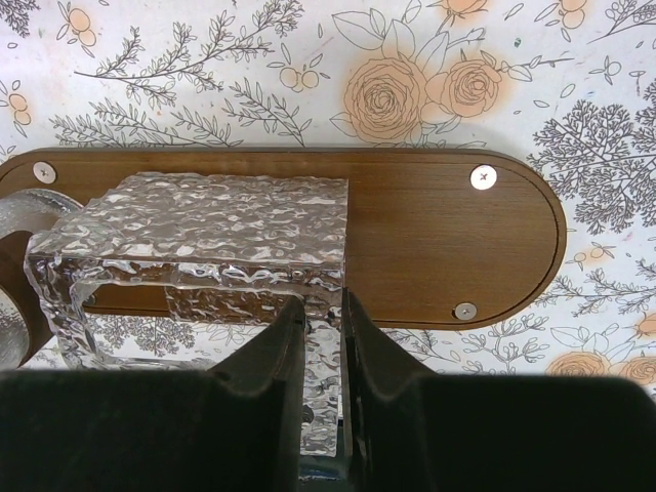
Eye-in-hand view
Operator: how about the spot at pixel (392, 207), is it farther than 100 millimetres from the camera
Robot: Yep
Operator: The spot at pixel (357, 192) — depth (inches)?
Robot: 8 inches
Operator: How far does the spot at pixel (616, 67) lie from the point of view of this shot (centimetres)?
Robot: 18 centimetres
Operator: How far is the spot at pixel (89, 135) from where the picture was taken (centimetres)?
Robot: 22 centimetres
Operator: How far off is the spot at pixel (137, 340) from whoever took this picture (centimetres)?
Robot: 29 centimetres
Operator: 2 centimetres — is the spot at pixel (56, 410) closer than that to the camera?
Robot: Nope
